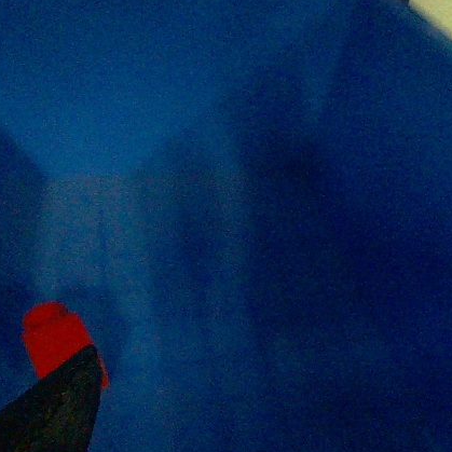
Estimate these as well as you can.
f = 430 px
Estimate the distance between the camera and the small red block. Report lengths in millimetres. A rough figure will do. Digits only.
234
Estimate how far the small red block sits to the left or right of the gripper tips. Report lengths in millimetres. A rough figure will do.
left 113
